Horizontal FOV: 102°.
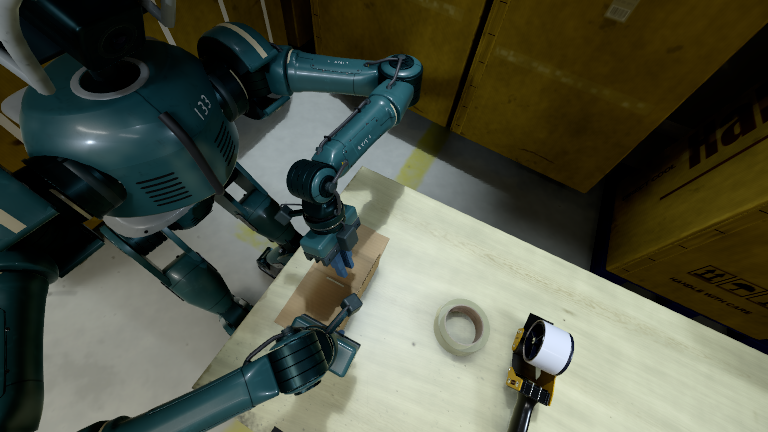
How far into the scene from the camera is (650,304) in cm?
74.0

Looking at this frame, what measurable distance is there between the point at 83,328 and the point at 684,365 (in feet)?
6.538

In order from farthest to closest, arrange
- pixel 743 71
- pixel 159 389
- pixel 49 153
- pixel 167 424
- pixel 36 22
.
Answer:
pixel 743 71 > pixel 159 389 > pixel 49 153 > pixel 36 22 > pixel 167 424

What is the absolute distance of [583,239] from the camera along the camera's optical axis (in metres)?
1.733

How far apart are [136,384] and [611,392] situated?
1555mm

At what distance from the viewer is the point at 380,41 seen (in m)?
1.733

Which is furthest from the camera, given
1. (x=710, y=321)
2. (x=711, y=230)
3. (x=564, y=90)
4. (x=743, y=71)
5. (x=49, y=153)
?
(x=743, y=71)

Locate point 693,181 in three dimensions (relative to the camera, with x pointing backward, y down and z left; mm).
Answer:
(-1240, -136, -1224)

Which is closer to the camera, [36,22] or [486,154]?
[36,22]

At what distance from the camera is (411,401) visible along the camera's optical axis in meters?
0.595

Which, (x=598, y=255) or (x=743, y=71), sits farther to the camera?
(x=743, y=71)

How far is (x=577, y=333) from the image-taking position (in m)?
0.690

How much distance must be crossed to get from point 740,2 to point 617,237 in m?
0.939

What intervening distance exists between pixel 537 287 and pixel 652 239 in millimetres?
923

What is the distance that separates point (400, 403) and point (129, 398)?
47.40 inches

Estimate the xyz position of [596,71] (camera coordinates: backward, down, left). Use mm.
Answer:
(-1281, -590, -868)

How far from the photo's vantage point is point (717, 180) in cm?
113.4

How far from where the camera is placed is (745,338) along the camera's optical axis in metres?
1.430

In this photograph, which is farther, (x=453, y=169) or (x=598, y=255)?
(x=453, y=169)

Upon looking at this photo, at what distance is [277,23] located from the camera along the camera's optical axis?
1800 millimetres

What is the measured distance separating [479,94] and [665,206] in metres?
0.955

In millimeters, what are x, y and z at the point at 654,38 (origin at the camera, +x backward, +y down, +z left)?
(-1118, -632, -964)

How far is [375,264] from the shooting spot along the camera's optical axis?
675 millimetres
